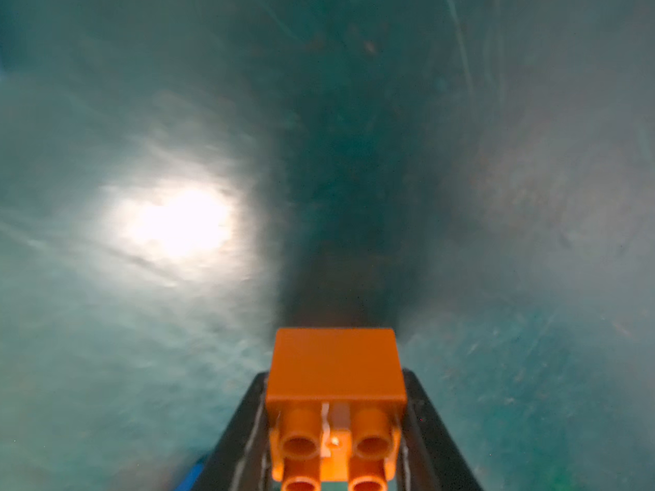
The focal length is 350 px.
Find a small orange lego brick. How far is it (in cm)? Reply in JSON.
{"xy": [336, 397], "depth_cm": 7.9}
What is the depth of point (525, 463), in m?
0.139
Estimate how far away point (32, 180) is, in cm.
8.4
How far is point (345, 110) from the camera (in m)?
0.079
